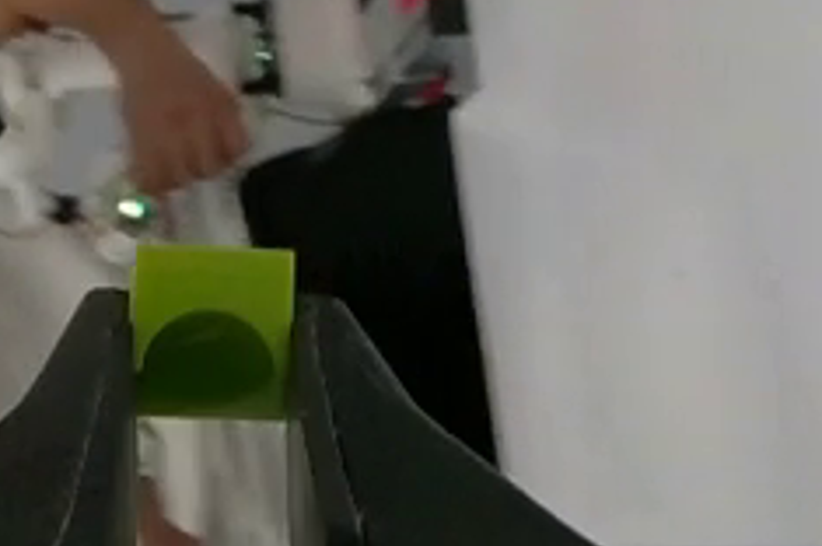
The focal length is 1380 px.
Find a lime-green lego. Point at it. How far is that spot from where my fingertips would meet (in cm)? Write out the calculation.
Where the fingertips would meet: at (219, 315), depth ≈ 14.9 cm
Lime-green lego: at (208, 309), depth ≈ 13.2 cm
Ahead = object depth - fingertip depth = 13.2 - 14.9 = -1.7 cm
Right of the fingertips ≈ -0.1 cm
Down from the fingertips ≈ -0.3 cm
Straight-line distance = √(ahead² + right² + down²) = √((-1.7)² + (-0.1)² + (-0.3)²) = 1.7 cm
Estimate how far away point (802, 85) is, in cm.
40.4
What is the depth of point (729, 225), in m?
0.47
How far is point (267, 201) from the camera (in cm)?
119.1
